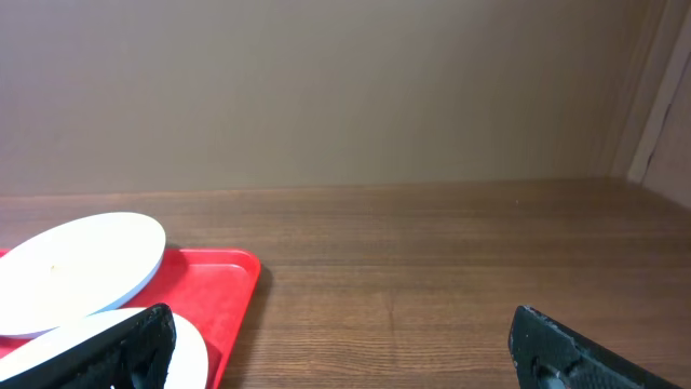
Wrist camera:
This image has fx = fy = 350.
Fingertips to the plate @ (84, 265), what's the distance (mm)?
447 mm
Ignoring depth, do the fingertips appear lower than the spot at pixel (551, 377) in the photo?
no
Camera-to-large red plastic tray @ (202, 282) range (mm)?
395 mm
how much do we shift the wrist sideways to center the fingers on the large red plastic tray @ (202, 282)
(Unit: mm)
left 160 mm
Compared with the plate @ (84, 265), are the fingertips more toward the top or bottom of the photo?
bottom
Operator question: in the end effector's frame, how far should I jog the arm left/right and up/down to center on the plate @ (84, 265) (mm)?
left 310 mm, down 180 mm
